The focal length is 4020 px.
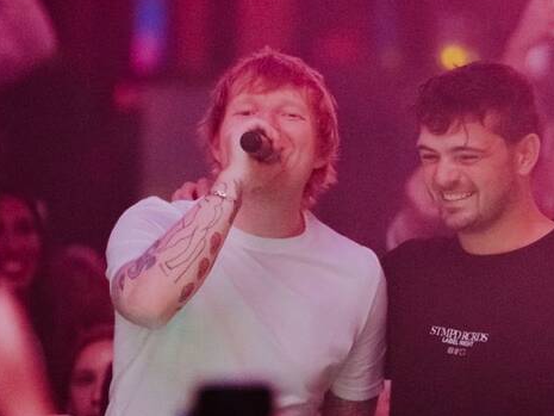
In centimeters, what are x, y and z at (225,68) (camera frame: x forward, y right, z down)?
(1051, -13, -36)

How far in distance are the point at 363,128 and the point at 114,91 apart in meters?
0.80

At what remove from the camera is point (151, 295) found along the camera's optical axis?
853 centimetres

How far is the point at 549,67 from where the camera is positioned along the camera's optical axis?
35.6 ft

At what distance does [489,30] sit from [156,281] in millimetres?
2582

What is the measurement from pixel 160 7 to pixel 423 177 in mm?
967

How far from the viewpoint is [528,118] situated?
983 cm

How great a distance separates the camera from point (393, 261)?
9.82 meters

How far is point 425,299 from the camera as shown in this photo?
31.8 ft

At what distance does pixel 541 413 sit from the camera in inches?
383

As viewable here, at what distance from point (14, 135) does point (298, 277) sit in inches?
71.7

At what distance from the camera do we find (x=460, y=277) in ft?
31.9

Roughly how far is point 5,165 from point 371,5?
3.56 feet

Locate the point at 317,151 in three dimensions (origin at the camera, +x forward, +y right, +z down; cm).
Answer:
(936, 9, -13)

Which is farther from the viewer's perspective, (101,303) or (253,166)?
(101,303)

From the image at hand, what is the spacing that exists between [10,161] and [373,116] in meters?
1.07

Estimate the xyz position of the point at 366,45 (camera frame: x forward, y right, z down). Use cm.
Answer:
(1073, 24, -43)

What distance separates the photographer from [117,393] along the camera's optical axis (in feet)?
29.6

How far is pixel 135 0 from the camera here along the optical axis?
35.5 ft
